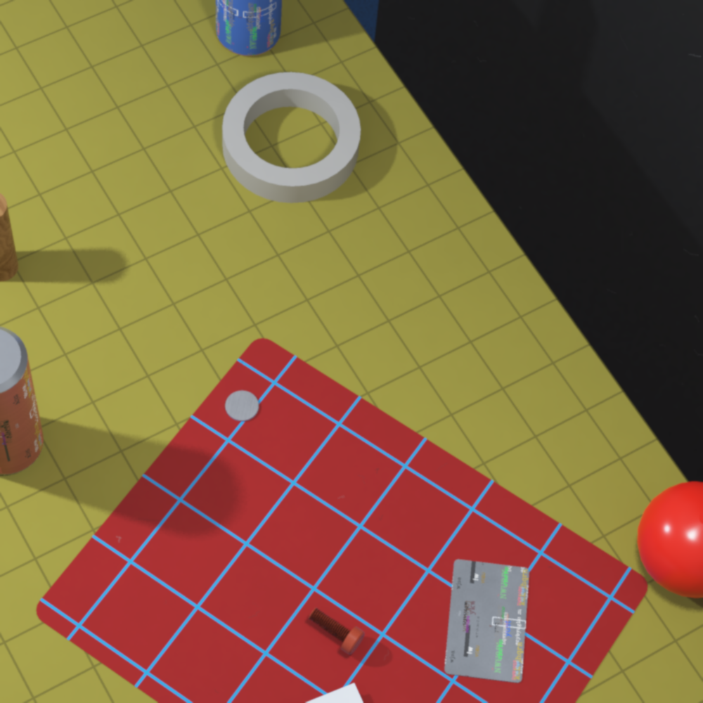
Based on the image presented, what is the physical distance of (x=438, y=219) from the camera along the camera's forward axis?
1.498 m

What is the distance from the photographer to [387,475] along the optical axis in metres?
1.390

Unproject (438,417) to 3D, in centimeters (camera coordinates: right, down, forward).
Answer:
(6.5, 4.9, 141.6)

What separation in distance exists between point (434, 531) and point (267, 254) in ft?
0.857

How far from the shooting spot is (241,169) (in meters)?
1.484

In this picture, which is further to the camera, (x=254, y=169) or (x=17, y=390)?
(x=254, y=169)

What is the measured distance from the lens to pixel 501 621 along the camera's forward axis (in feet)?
4.398

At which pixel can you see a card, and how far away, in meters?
(487, 621), 1.340 meters

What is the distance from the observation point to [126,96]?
153.6 centimetres

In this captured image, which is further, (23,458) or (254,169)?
(254,169)

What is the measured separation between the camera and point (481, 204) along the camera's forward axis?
1507 millimetres

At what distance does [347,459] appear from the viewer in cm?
139.4

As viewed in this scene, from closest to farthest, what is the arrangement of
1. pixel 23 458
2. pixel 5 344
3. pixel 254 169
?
pixel 5 344
pixel 23 458
pixel 254 169

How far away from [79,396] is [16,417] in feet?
0.364

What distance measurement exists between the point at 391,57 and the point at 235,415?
85.3cm

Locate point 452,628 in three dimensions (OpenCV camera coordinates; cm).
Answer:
(7.1, 19.4, 133.6)

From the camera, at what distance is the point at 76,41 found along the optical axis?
1.559 metres

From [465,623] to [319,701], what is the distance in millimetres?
119
